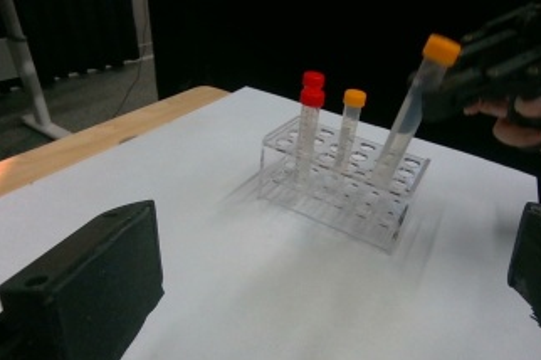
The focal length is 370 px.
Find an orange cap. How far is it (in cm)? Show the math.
Pixel: (442, 49)
Endpoints: (428, 43), (457, 56)
Apparent size = √((457 − 428)² + (56 − 43)²) = 32 px
Physical size ≈ 2.0 cm
Depth = focal length × physical size ÷ apparent size = 370 × 2.0 ÷ 32 = 23.1 cm
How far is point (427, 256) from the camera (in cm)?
36.0
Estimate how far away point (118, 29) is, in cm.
223.9
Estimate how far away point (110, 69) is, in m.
2.306
